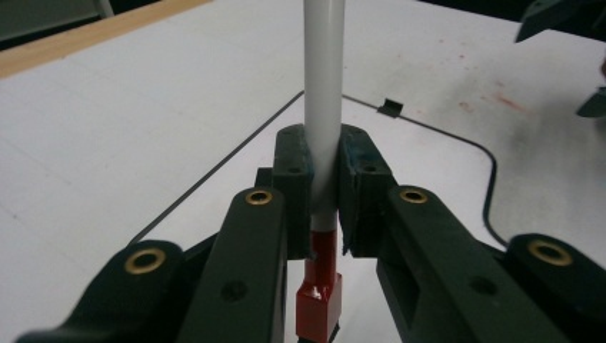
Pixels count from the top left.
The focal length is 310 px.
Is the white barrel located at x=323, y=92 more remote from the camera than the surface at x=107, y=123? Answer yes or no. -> no
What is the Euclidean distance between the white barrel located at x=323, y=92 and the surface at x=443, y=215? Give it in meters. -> roughly 0.048 m
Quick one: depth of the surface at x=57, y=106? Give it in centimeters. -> roughly 24.1 cm
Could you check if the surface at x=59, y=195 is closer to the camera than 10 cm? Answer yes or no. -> no
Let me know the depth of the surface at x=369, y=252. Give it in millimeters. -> roughly 89 mm
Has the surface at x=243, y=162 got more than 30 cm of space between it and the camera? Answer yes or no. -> no
